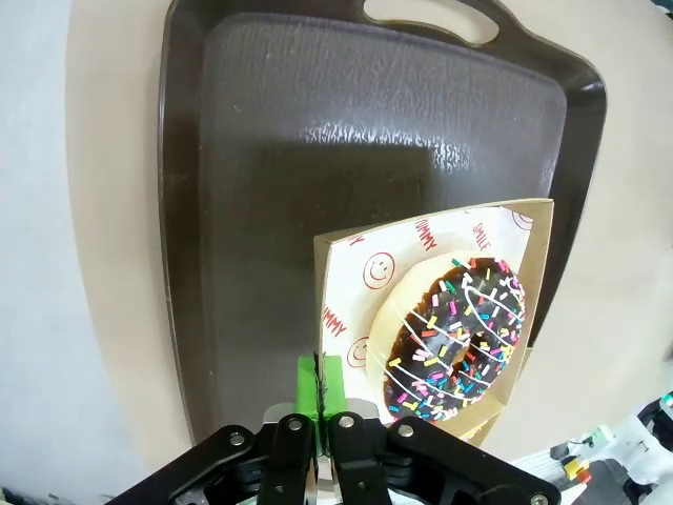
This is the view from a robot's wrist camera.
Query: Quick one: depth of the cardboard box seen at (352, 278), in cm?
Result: Around 15.6cm.
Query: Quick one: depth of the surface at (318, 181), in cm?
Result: Around 23.1cm.
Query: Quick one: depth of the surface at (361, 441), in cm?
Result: Around 9.0cm.
